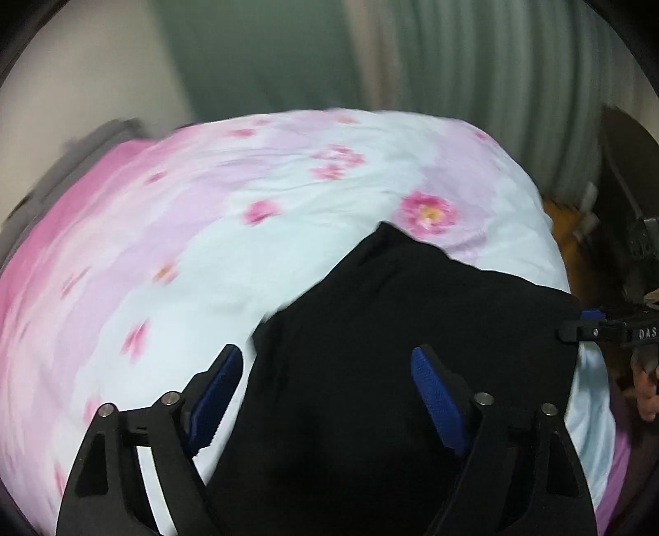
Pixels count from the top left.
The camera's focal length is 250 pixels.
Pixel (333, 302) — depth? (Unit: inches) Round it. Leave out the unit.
10
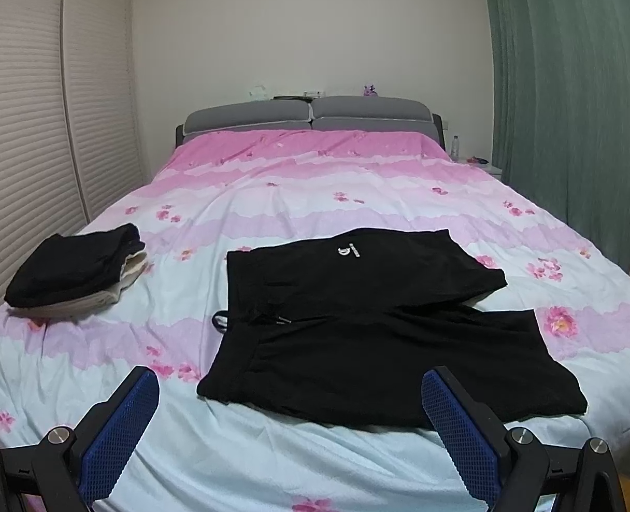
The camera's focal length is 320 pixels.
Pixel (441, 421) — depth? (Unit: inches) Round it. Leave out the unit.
4
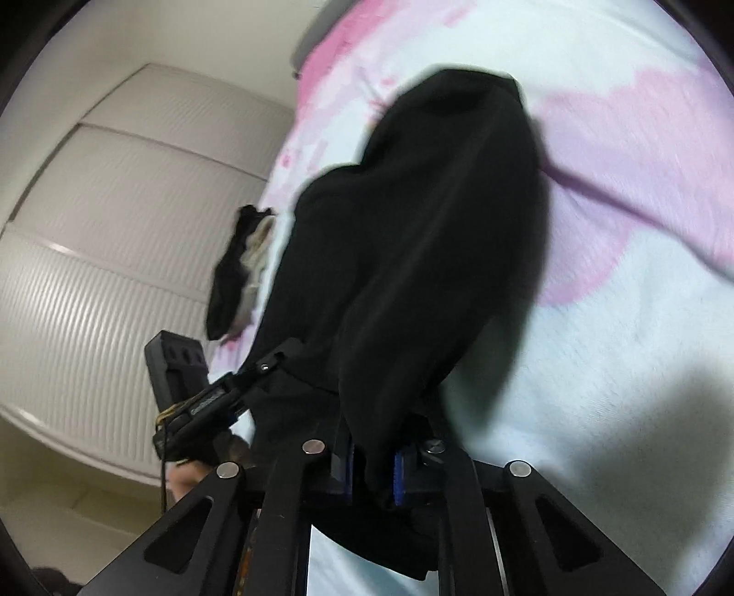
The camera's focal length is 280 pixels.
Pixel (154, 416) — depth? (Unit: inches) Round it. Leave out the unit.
37
